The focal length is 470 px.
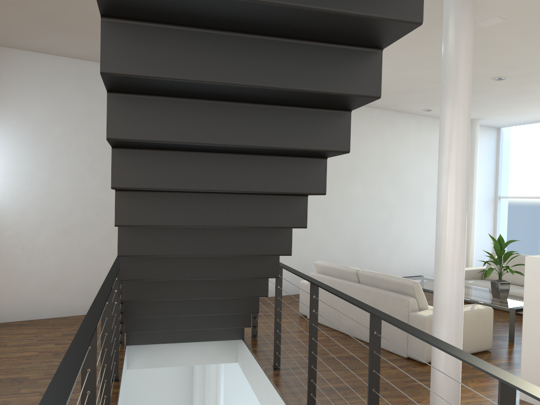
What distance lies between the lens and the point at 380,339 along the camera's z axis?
182 cm

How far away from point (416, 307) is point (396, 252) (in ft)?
10.4

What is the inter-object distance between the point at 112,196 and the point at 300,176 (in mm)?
2989

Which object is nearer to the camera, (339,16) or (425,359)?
(339,16)

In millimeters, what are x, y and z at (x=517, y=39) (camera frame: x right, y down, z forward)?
(1885, -1335, 3567)

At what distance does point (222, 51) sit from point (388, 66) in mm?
3230

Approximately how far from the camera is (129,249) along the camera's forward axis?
2.37 metres

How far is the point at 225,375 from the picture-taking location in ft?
17.0

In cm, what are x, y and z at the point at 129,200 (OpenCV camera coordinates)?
(-64, -6, 213)

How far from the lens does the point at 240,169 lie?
6.57 feet

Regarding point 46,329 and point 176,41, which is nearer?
point 176,41

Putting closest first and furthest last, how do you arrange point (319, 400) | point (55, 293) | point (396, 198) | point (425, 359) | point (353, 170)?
point (319, 400) → point (425, 359) → point (55, 293) → point (353, 170) → point (396, 198)

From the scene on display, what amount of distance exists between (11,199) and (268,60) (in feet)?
11.4

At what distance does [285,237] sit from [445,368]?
106 cm

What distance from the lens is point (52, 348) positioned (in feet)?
11.3

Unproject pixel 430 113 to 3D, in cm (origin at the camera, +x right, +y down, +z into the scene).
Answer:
(222, -141, 649)

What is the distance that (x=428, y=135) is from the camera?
678 centimetres

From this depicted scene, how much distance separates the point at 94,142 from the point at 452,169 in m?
3.37

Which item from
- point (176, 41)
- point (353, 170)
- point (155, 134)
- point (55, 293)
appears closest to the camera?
point (176, 41)

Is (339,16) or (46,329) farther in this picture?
(46,329)

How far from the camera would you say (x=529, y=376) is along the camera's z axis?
2.70m

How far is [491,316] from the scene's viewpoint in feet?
11.9

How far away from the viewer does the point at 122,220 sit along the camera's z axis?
2.12 metres
